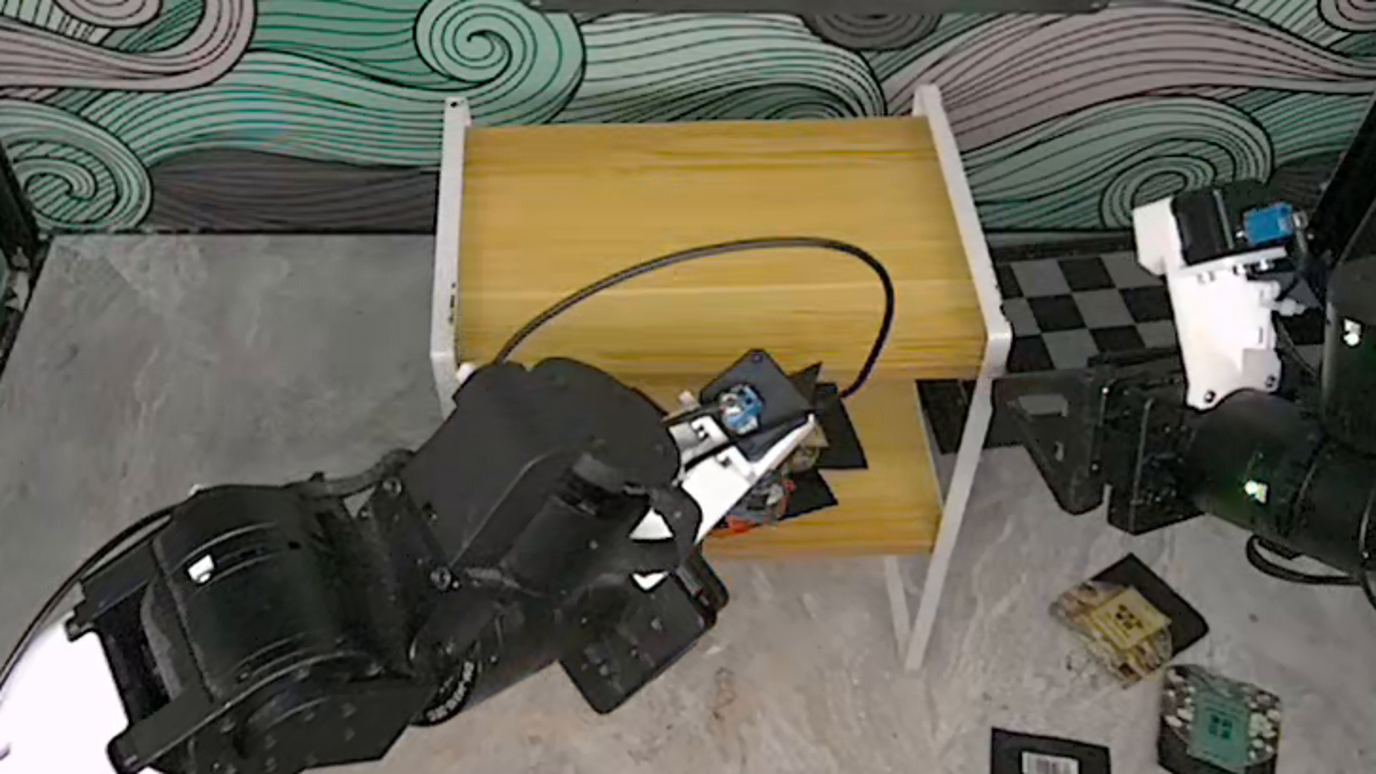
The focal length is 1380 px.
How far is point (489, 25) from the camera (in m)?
1.126
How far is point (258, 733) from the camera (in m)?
0.380
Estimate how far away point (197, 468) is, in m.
1.080
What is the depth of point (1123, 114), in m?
1.182
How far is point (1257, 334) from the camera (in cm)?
57.6
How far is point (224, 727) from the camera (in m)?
0.375
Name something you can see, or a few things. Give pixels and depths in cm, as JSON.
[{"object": "oolong tea bag on shelf top", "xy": [1115, 629], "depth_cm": 97.6}, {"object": "jasmine tea bag", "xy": [1221, 733], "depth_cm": 92.9}]
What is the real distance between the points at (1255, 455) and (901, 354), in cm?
20.2
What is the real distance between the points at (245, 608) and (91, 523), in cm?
71.7
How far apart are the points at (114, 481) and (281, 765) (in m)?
0.732
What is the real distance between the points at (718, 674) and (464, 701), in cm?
54.9
